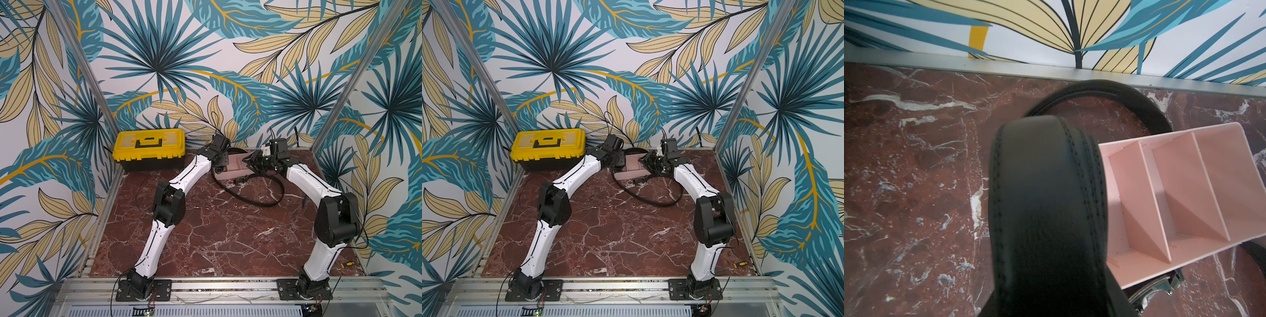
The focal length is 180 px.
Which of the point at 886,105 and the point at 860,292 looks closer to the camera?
the point at 860,292

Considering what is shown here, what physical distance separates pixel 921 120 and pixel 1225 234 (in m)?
0.349

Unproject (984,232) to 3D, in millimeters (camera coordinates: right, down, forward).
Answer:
(-78, 76, 198)

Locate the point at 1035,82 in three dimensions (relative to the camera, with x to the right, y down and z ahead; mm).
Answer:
(-26, -101, 250)

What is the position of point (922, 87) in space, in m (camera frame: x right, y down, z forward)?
(-0.162, -0.081, 0.218)

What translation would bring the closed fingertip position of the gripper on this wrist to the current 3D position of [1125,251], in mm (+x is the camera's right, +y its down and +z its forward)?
(82, 53, 114)

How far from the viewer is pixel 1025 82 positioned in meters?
0.247

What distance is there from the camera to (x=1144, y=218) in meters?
0.185

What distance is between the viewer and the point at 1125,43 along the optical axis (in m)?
0.257

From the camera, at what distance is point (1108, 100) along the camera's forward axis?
0.268 meters

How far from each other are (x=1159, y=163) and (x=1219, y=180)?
0.078 meters

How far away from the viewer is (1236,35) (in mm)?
256

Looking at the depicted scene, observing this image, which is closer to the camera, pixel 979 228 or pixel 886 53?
pixel 979 228

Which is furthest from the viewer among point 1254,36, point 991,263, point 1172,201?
point 1254,36

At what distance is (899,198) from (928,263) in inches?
2.79

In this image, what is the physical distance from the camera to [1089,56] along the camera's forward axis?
0.896 ft

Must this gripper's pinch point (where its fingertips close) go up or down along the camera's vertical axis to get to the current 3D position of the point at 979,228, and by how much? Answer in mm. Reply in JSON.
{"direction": "down", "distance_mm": 23}

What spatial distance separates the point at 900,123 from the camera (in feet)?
0.672

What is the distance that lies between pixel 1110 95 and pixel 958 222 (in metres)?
0.249

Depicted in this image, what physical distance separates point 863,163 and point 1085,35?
0.296 m

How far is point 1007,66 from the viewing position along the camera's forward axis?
0.266 metres

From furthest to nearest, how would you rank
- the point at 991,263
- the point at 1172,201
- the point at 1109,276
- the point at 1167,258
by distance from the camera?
1. the point at 1172,201
2. the point at 991,263
3. the point at 1167,258
4. the point at 1109,276

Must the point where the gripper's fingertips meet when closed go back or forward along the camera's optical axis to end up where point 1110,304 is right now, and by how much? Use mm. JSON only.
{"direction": "back", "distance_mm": 35}

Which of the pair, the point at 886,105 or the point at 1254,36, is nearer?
the point at 886,105

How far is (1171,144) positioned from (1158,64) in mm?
160

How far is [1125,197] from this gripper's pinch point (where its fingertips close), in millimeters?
141

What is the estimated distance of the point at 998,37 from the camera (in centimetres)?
23.3
